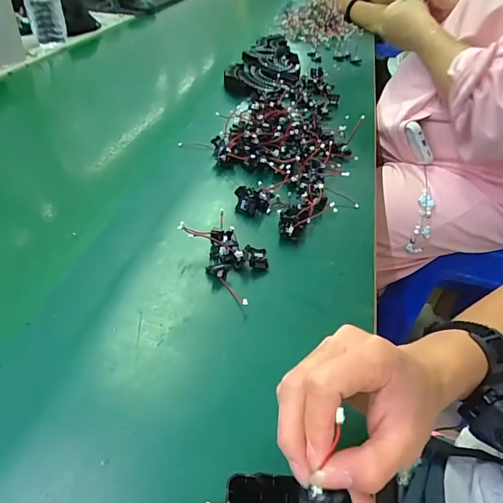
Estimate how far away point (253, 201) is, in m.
0.47
